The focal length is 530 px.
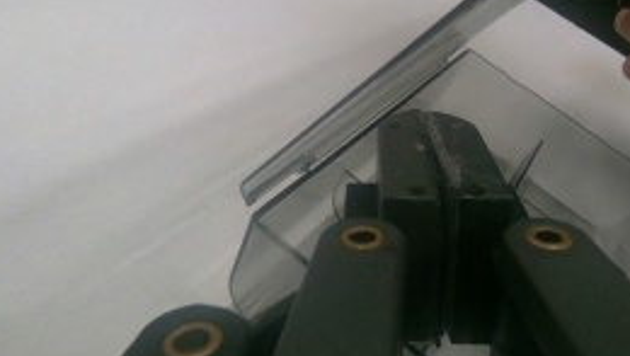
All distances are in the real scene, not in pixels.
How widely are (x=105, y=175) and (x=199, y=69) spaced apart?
83 mm

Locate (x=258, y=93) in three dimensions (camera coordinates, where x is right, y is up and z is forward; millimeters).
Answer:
(-27, 42, 262)

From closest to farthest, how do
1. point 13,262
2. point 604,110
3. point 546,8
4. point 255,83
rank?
point 13,262 < point 255,83 < point 604,110 < point 546,8

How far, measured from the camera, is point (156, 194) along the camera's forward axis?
20.0 cm

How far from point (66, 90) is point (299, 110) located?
0.102 m

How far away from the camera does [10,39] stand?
0.757 ft

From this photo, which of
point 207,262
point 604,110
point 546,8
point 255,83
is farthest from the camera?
point 546,8

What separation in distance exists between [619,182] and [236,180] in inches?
7.61

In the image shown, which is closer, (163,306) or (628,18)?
(163,306)

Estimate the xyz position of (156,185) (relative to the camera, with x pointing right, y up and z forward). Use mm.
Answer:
(-58, -2, 203)

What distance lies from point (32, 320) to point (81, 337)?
0.54 inches

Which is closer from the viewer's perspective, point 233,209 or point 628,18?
point 233,209

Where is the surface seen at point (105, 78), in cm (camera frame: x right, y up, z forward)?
(-8.9, 4.3, 23.3)

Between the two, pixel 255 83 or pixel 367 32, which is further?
pixel 367 32

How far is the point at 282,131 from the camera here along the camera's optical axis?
24.8cm

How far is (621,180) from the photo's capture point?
0.845ft

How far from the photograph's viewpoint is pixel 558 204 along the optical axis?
274 mm

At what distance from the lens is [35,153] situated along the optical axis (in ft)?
0.641

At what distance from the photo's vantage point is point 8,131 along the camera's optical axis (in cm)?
19.8

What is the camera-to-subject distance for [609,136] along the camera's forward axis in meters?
0.363

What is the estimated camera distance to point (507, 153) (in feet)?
0.921

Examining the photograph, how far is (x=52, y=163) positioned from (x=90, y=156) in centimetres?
1.3

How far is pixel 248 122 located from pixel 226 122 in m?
0.010
